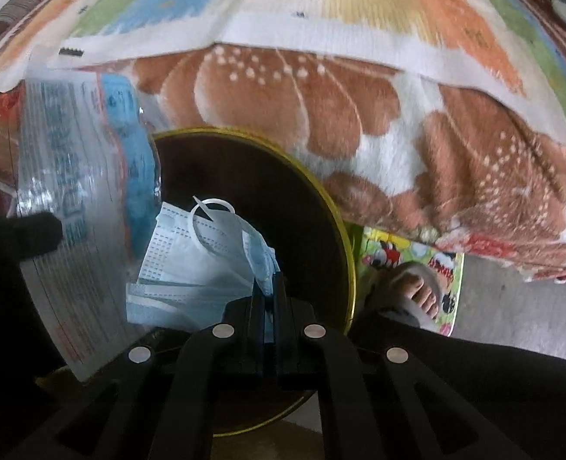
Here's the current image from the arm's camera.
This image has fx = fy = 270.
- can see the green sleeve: No.
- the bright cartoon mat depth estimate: 42.8 centimeters.
